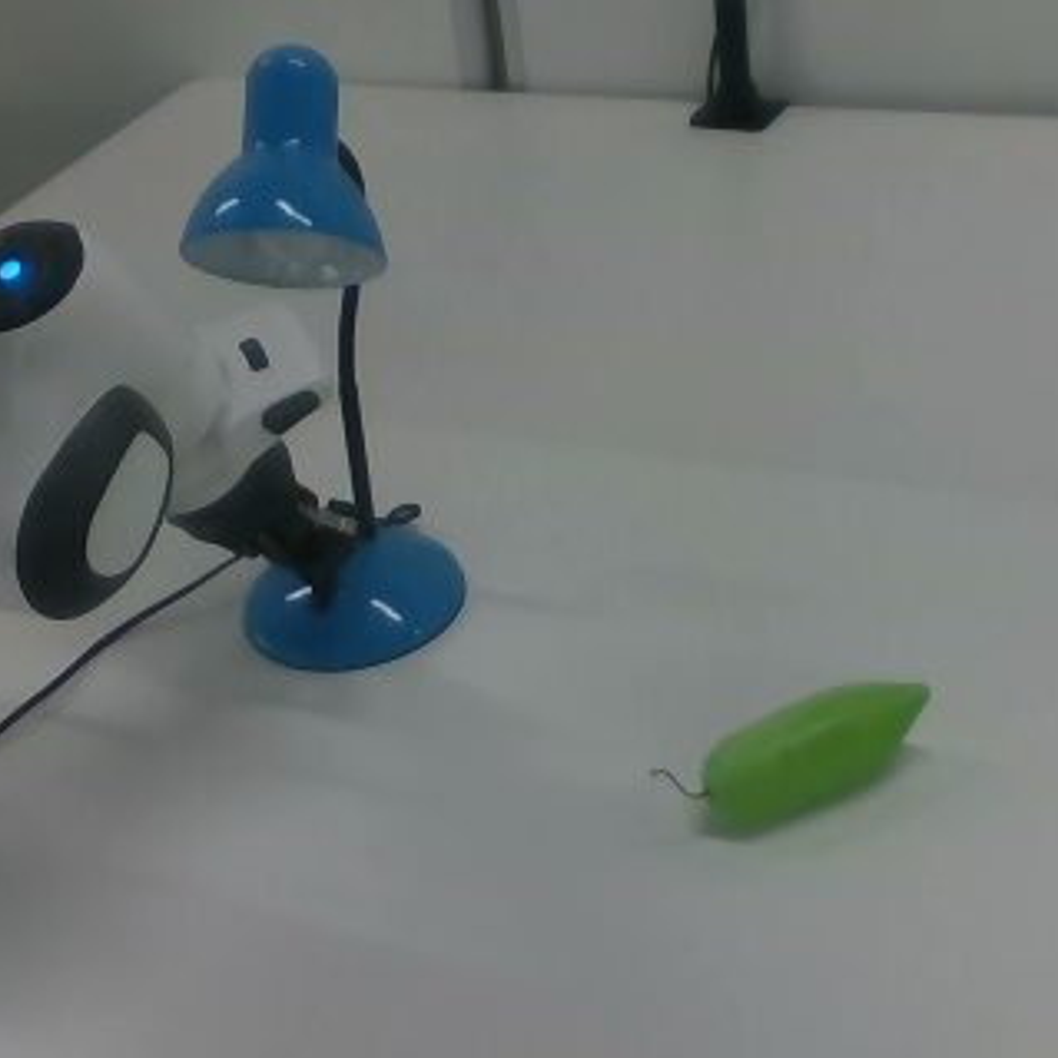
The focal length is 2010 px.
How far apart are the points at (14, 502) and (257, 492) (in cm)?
19.1
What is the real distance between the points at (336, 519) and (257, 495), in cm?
6.3
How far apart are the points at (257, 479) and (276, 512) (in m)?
0.03
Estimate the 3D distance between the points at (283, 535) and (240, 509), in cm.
6.8
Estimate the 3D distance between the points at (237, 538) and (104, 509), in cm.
17.7
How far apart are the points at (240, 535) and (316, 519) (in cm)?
4.9
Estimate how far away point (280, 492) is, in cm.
109.2
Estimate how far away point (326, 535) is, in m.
1.13
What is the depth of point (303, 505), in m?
1.12
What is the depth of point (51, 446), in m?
0.91
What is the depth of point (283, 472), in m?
1.09
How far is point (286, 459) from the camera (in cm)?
110.2
